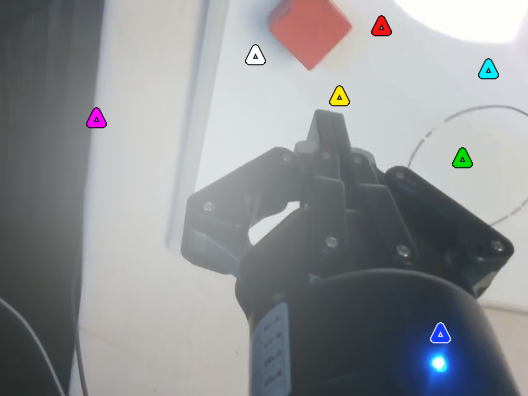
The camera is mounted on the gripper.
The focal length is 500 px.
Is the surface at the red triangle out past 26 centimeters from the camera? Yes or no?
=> Yes.
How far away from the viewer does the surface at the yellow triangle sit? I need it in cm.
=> 50.4 centimeters.
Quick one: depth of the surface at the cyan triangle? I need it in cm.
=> 47.9 centimeters.
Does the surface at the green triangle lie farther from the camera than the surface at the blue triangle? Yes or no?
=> Yes.
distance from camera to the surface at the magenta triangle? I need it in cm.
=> 52.0 centimeters.
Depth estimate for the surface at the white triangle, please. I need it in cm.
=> 48.1 centimeters.
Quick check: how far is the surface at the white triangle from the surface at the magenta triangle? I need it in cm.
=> 17.8 centimeters.
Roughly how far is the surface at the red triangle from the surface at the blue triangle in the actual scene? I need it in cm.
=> 41.3 centimeters.
